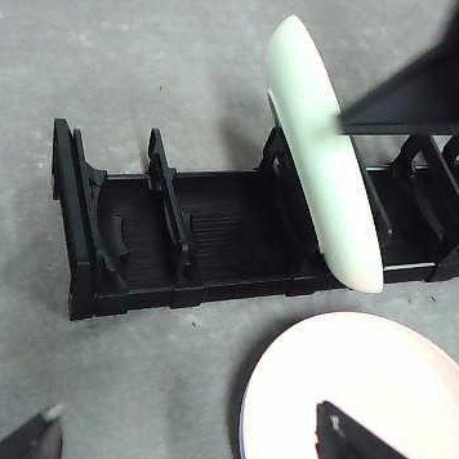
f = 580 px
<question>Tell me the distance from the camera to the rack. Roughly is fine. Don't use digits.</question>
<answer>forty-seven centimetres</answer>
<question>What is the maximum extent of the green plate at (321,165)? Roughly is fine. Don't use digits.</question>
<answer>eighteen centimetres</answer>
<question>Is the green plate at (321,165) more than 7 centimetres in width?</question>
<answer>no</answer>
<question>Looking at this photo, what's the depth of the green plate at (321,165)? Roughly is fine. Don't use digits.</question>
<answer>thirty-three centimetres</answer>
